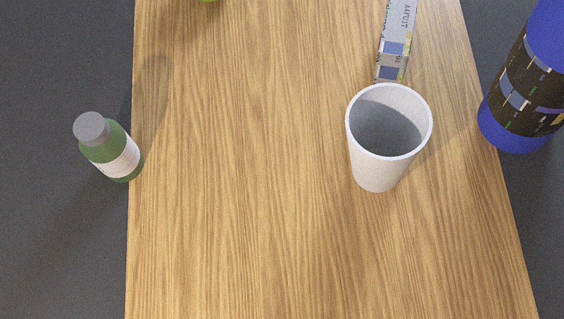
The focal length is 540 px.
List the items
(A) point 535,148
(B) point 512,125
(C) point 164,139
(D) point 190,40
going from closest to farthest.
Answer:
(B) point 512,125
(A) point 535,148
(C) point 164,139
(D) point 190,40

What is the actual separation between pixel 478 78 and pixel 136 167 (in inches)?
14.79

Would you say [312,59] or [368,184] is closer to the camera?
[368,184]

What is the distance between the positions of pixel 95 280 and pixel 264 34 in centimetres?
32.5

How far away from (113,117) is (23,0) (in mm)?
216

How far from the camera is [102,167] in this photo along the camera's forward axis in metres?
0.524

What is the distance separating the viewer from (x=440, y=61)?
0.590 metres

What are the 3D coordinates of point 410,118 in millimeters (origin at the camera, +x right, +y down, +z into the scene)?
(115, -37, 478)

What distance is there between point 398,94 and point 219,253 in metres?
0.230

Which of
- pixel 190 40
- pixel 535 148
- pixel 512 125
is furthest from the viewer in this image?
pixel 190 40

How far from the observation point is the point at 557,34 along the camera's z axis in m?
0.382

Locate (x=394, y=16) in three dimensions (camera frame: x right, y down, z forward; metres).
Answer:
(0.111, -0.142, 0.532)

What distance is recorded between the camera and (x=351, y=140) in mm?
440

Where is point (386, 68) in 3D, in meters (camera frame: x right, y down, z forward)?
(0.105, -0.092, 0.541)

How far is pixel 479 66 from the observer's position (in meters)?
0.584

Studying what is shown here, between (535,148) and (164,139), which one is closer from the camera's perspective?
(535,148)

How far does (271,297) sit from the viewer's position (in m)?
0.509

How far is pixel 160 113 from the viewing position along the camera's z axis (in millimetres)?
593

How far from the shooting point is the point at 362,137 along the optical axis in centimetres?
52.5

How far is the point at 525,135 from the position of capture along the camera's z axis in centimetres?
50.5

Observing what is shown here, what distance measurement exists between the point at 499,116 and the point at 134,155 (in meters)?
0.359

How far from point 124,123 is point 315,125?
0.211m
